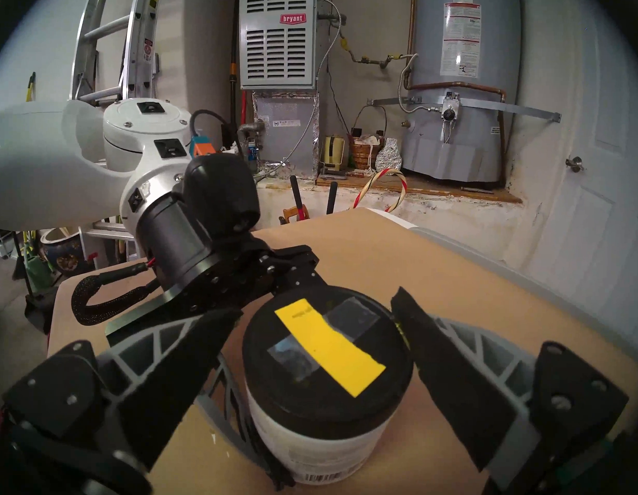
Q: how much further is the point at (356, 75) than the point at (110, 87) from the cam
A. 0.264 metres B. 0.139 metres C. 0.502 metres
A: C.
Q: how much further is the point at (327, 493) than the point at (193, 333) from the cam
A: 0.029 metres.
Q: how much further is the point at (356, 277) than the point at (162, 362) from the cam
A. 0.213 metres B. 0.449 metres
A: A.
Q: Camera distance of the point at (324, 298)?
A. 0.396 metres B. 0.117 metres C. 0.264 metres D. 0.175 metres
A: B.
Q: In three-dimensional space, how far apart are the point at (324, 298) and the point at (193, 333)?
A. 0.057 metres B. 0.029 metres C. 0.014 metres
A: A.
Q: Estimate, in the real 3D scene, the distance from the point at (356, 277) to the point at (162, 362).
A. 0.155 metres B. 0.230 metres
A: B.
